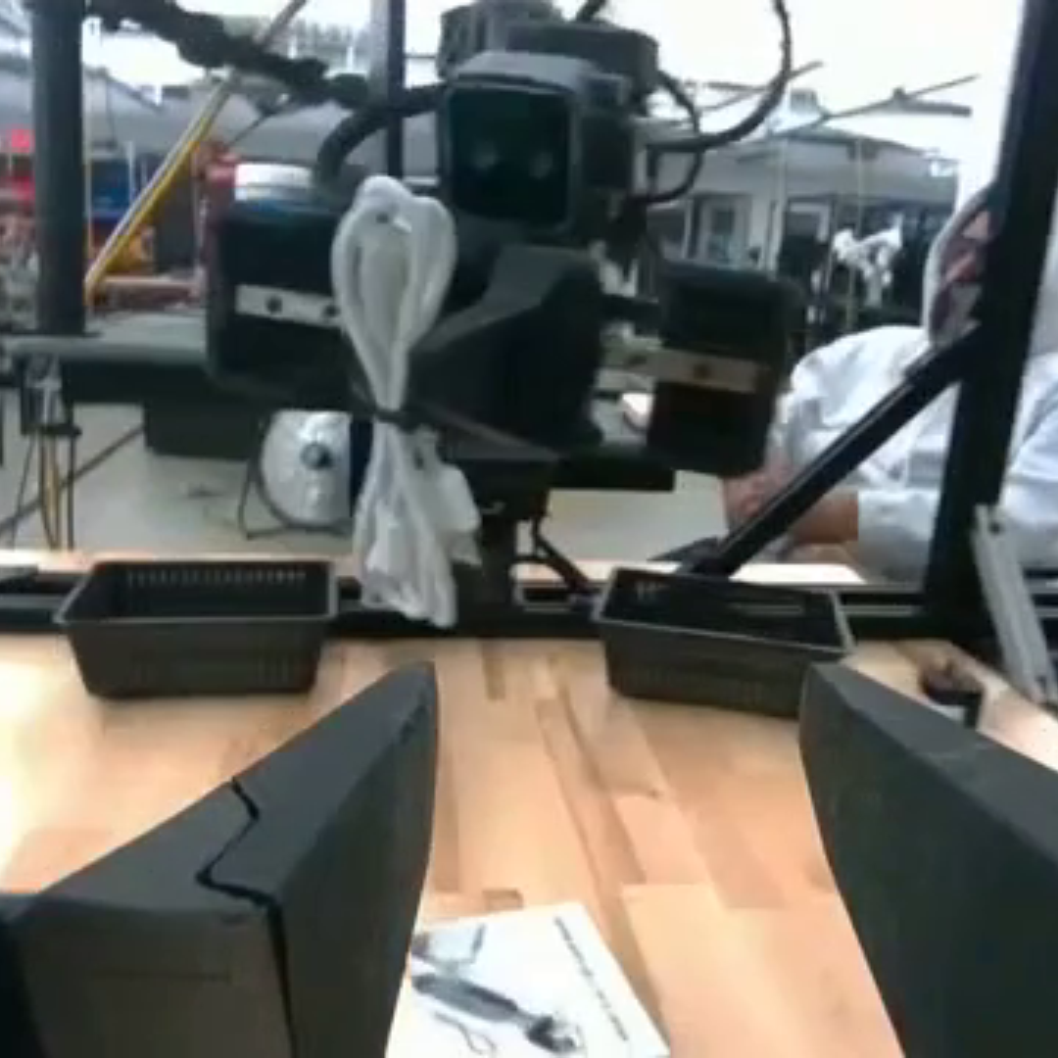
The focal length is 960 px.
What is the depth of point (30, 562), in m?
0.696
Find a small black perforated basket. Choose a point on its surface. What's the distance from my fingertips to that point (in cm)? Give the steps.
Where the fingertips would meet: pixel (625, 704), depth ≈ 11.0 cm
Small black perforated basket: pixel (180, 627), depth ≈ 53.8 cm
Ahead = object depth - fingertip depth = 53.8 - 11.0 = 42.8 cm
Right of the fingertips ≈ -21.2 cm
Down from the fingertips ≈ 3.2 cm
Straight-line distance = √(ahead² + right² + down²) = √(42.8² + (-21.2)² + 3.2²) = 47.9 cm
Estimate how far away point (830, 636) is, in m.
0.602
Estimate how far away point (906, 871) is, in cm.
8.2
